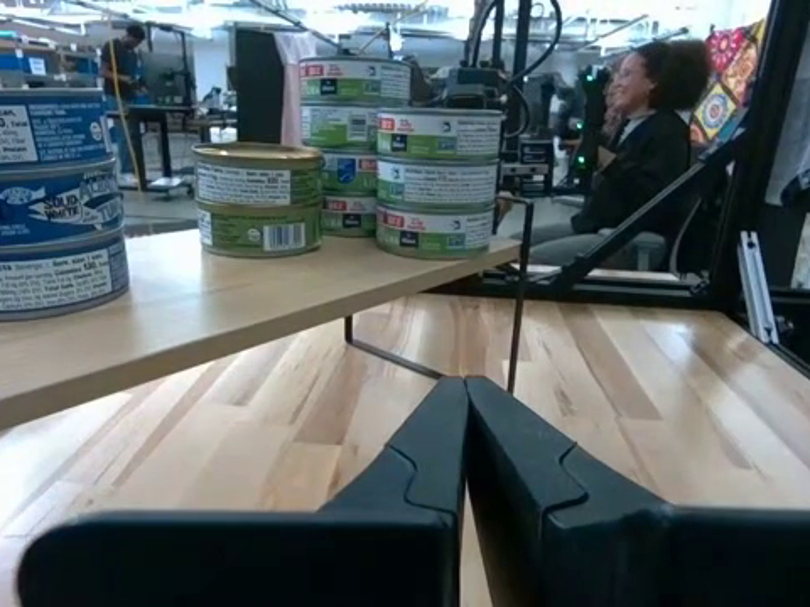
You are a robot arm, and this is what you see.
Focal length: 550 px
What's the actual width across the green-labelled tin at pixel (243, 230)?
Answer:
3.0 cm
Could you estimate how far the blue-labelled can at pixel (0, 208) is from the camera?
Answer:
22.1 cm
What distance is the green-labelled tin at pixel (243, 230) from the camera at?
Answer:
34.0 cm
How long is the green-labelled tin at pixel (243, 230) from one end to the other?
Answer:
7.8 cm
